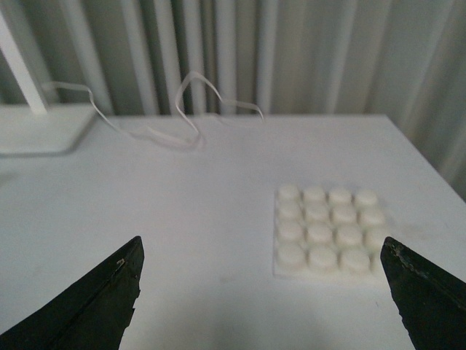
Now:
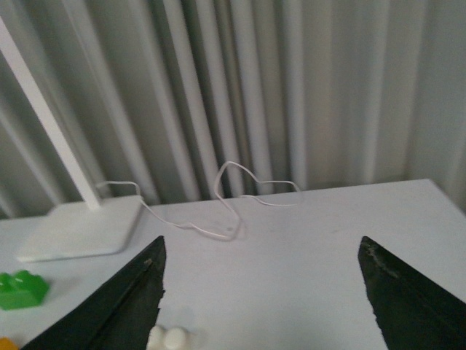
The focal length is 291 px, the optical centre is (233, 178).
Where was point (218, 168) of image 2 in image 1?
[181, 81]
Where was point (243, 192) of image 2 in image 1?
[205, 110]
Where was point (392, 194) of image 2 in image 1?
[351, 123]
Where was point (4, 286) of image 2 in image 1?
out of view
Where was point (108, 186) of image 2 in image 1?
[57, 90]
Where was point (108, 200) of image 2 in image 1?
[56, 106]
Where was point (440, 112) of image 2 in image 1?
[406, 46]
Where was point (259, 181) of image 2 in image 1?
[223, 100]
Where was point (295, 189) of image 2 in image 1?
[259, 113]
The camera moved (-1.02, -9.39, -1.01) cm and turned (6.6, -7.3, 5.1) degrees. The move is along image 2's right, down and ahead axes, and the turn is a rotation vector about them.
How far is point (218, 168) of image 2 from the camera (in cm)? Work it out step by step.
Match in image 1: (181, 81)
Lens distortion: small
Corrected for the turn = (181, 81) rotated by (-6.6, 7.3, -5.1) degrees = (213, 121)
Shift in y = 121 − 168 = -47 px
Pixels from centre = 121 − 178 = -57 px
Depth = (focal length × move down − pixels from centre × move ahead) / shift = (291 × (-9.39) − (-57) × (-1.01)) / (-47) = (-2732.49 − 57.57) / (-47) = -2790.06 / (-47) = 59.4 cm
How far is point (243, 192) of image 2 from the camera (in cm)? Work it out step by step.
Match in image 1: (205, 110)
Lens distortion: small
Corrected for the turn = (205, 110) rotated by (-6.6, 7.3, -5.1) degrees = (238, 146)
Shift in y = 146 − 192 = -46 px
Pixels from centre = 146 − 178 = -32 px
Depth = (focal length × move down − pixels from centre × move ahead) / shift = (291 × (-9.39) − (-32) × (-1.01)) / (-46) = (-2732.49 − 32.32) / (-46) = -2764.81 / (-46) = 60.1 cm
